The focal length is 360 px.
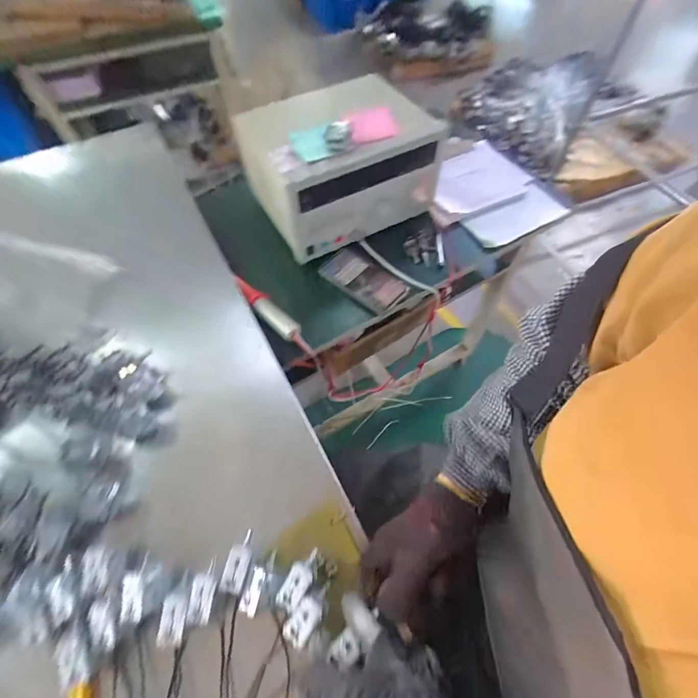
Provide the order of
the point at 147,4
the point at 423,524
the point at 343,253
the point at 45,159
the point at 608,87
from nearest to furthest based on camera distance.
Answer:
1. the point at 423,524
2. the point at 343,253
3. the point at 45,159
4. the point at 147,4
5. the point at 608,87

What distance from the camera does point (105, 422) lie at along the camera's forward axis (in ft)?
1.563

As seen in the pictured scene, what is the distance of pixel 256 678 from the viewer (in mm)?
375

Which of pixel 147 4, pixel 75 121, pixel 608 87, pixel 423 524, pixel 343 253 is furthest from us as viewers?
pixel 608 87

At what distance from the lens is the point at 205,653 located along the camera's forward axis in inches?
15.99

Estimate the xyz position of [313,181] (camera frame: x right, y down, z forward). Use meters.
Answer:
(-0.056, -0.267, 0.575)

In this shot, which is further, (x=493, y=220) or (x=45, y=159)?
(x=45, y=159)

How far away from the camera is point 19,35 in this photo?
1.238 metres

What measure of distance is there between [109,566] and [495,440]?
422 millimetres

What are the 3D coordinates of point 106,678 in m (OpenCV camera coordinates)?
(-0.244, 0.331, 0.363)

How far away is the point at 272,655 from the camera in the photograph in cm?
39.0

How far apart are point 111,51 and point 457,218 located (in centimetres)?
157.3

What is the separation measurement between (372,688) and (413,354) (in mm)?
1155

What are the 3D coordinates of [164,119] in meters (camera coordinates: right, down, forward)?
(-0.816, -1.017, 1.599)

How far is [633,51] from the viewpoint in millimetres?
1718

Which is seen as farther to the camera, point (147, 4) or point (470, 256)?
point (147, 4)

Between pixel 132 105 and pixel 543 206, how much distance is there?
165.9 cm

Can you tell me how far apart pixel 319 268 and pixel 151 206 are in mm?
921

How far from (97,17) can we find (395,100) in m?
1.421

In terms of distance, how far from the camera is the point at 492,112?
1944 mm

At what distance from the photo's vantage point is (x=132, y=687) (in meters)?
0.370

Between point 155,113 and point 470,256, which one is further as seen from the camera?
point 155,113

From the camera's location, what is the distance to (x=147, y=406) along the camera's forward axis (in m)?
0.495
